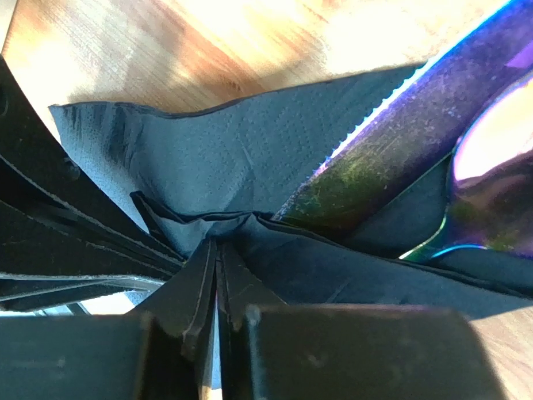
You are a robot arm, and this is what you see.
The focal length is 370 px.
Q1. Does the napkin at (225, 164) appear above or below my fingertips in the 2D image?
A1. above

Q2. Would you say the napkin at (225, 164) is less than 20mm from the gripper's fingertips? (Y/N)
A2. N

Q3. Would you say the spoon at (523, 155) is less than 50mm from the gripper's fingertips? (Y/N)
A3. N

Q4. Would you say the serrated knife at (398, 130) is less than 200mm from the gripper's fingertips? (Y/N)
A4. Y

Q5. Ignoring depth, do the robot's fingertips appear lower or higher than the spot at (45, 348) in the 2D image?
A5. higher

